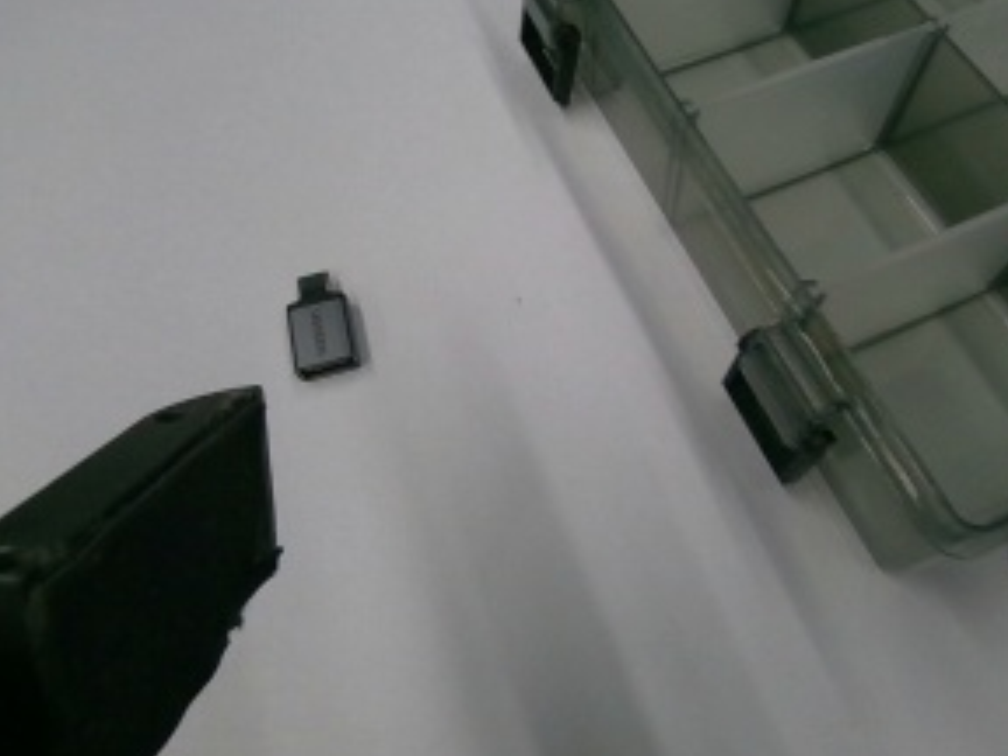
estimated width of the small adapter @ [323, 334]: 1.4 centimeters
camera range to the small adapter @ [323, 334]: 17.7 centimeters
